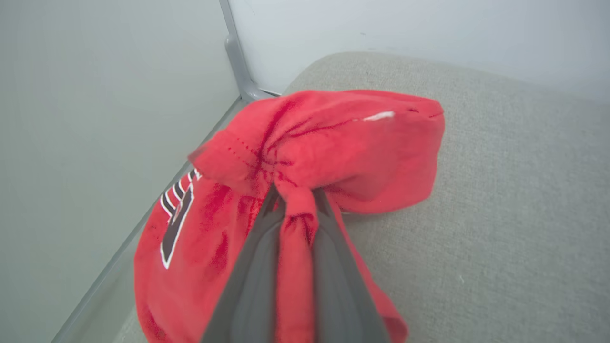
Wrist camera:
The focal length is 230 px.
### Seen from the camera, which is farther off, the point at (x=443, y=265) or the point at (x=162, y=186)?
the point at (x=162, y=186)

### Seen from the camera, which is farther off, the point at (x=515, y=215) or the point at (x=298, y=47)?
the point at (x=298, y=47)

### Seen from the camera, which is farther off, the point at (x=406, y=42) or the point at (x=74, y=88)?
the point at (x=406, y=42)

